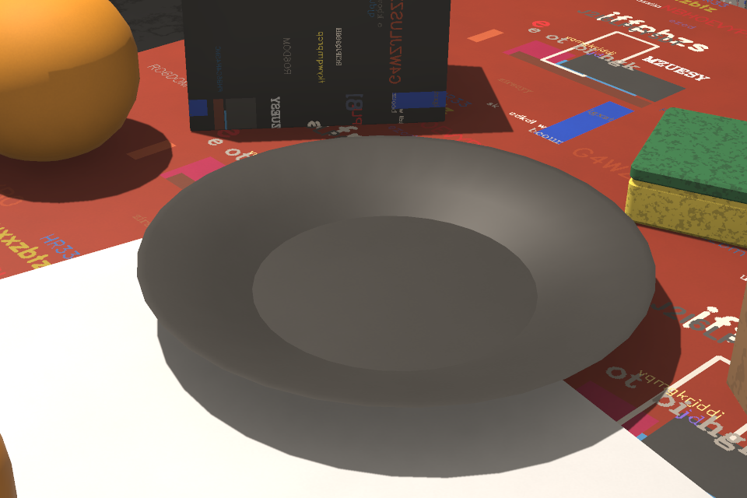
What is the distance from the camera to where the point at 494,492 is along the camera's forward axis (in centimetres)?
34.8

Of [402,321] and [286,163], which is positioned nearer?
[402,321]

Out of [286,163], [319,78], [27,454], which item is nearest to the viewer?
[27,454]

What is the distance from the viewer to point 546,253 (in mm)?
444

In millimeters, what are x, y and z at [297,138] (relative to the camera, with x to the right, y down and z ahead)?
(-33, -48, 541)

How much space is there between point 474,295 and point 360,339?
4.7 cm

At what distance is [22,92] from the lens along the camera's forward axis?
0.473 meters

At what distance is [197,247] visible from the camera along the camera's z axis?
0.433 m

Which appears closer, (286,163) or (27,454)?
(27,454)

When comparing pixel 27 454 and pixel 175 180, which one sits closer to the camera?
pixel 27 454

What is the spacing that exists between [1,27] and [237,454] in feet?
0.686

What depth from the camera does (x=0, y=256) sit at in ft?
1.489

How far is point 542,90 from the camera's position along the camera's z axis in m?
0.589

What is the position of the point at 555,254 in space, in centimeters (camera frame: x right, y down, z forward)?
(6.4, 0.2, 44.2)

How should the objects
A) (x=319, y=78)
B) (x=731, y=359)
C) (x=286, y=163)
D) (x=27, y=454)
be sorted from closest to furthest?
(x=27, y=454), (x=731, y=359), (x=286, y=163), (x=319, y=78)

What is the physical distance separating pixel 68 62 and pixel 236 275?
115mm

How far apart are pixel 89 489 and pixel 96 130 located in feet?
0.626

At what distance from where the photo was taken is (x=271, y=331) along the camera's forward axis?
0.405 meters

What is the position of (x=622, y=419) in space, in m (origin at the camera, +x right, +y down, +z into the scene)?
(0.076, 0.052, 0.379)

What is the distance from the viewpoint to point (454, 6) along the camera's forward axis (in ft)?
2.246

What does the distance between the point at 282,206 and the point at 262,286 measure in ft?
0.155

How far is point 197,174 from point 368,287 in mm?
116

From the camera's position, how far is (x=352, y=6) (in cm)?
52.4
